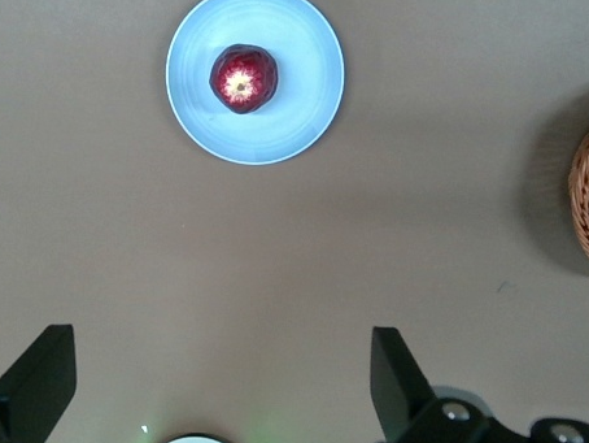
Operator: Compared to 46 mm, is the dark red apple at (243,75) wider?
Robot: Yes.
Operator: The dark red apple at (243,75) and the blue plate at (269,17): distance? Tell me briefly.
Robot: Roughly 100 mm.
Operator: depth from camera for the blue plate at (269,17)
Tell me briefly.
Robot: I'd estimate 564 mm.
Operator: How far is the dark red apple at (243,75) from me, looking through this camera? Tell me briefly.
Robot: Depth: 505 mm.
